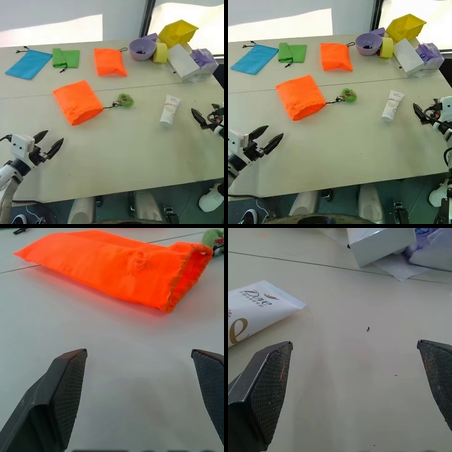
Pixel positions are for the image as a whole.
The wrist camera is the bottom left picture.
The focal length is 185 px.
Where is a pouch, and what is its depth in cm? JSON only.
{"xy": [123, 266], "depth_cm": 18.4}
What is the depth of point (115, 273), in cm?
18.5
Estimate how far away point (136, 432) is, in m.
0.100
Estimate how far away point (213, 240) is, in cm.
27.3
